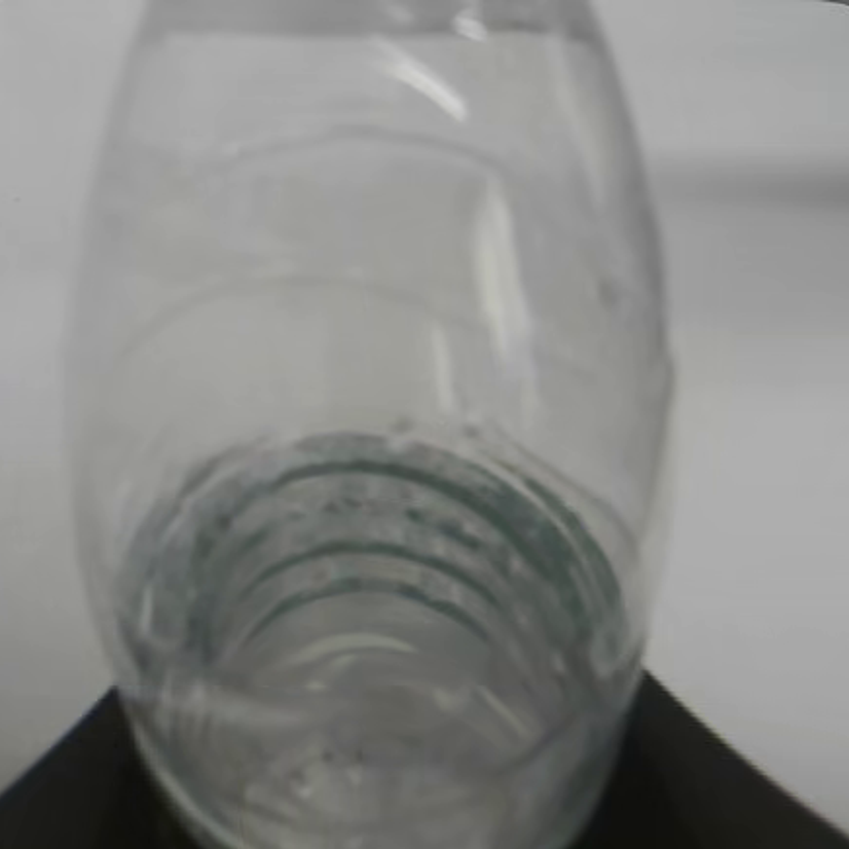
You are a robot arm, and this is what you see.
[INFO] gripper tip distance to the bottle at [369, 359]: 18.4 centimetres
